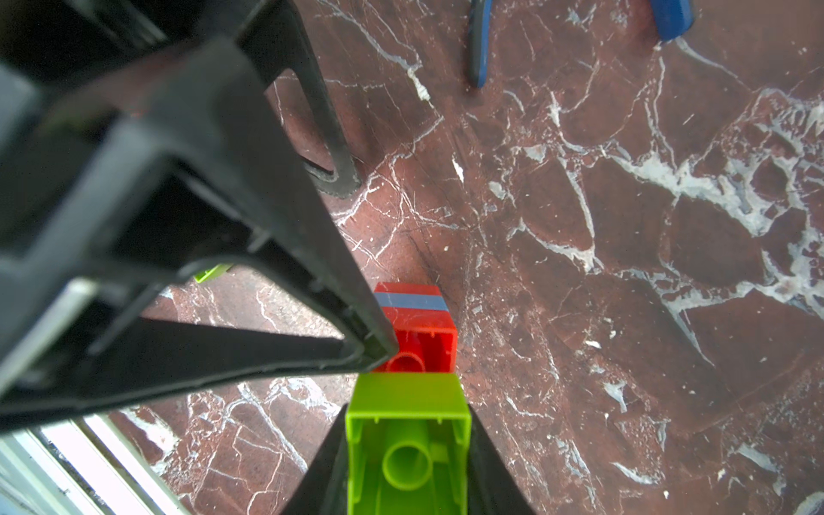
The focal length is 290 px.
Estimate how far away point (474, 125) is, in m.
0.182
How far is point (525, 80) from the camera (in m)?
0.178
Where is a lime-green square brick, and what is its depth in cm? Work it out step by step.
Location: (407, 413)
Edges: (348, 443), (468, 443)
Size in the image = 468 - 348 = 120 px
Real size ≈ 3.2 cm
Depth = focal length * real size / size in the image = 290 * 3.2 / 120 = 7.7 cm
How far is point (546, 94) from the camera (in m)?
0.179
